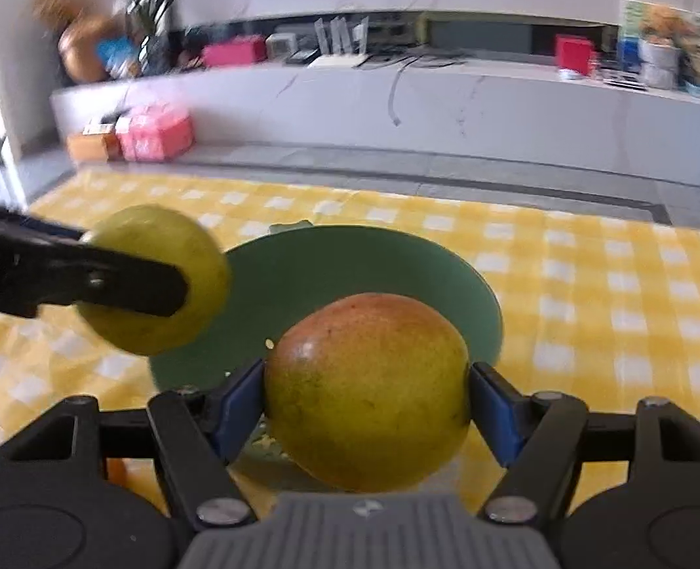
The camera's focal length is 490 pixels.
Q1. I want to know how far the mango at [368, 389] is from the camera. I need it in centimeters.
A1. 11.0 cm

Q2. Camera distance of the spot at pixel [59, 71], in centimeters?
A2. 209.9 cm

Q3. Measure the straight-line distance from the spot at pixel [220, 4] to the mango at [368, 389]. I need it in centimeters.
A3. 220.5 cm

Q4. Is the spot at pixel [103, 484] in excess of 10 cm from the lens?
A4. No

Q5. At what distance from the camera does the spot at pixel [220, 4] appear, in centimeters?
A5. 184.5 cm

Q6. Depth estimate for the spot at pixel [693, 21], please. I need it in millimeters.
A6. 1223 mm

